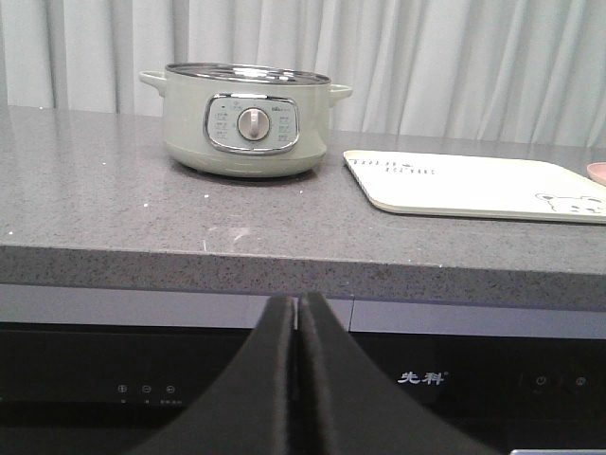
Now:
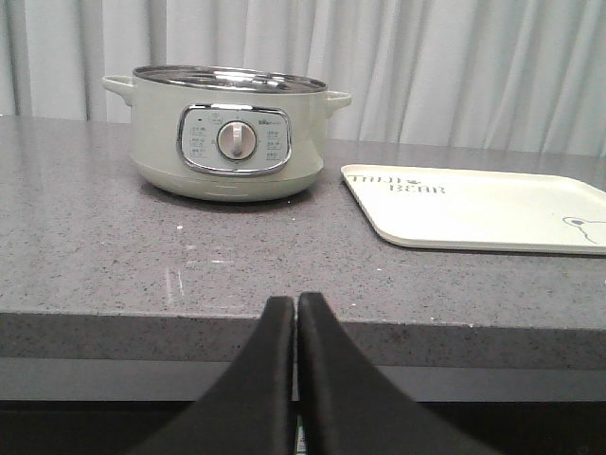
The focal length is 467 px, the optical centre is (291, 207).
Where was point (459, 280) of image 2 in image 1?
[436, 236]
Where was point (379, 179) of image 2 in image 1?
[376, 163]
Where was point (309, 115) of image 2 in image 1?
[314, 103]
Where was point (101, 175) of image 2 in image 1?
[137, 157]
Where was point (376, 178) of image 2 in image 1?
[374, 162]
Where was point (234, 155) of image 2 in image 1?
[251, 137]
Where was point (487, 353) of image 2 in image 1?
[453, 289]
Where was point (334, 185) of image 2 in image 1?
[337, 167]
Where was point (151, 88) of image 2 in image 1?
[181, 81]
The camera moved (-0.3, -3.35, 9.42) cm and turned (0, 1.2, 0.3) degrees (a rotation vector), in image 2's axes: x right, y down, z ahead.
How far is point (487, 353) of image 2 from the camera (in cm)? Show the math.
In image 1: (453, 289)
Lens distortion: small
Corrected for the turn = (453, 289) rotated by (0, -1.2, -0.3) degrees = (443, 288)
Shift in y = 288 - 353 = -65 px
Pixels from centre = 288 - 207 = 81 px
Depth = (focal length · move down - pixels from centre · move ahead) / shift = (467 · (-3.35) - 81 · 9.42) / (-65) = (-1564.45 - 763.02) / (-65) = -2327.47 / (-65) = 35.8 cm
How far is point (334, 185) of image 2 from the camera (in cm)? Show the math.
In image 1: (337, 167)
Lens distortion: small
Corrected for the turn = (337, 167) rotated by (0, -1.2, -0.3) degrees = (327, 167)
Shift in y = 167 - 185 = -18 px
Pixels from centre = 167 - 207 = -40 px
Depth = (focal length · move down - pixels from centre · move ahead) / shift = (467 · (-3.35) - (-40) · 9.42) / (-18) = (-1564.45 - (-376.8)) / (-18) = -1187.65 / (-18) = 66.0 cm
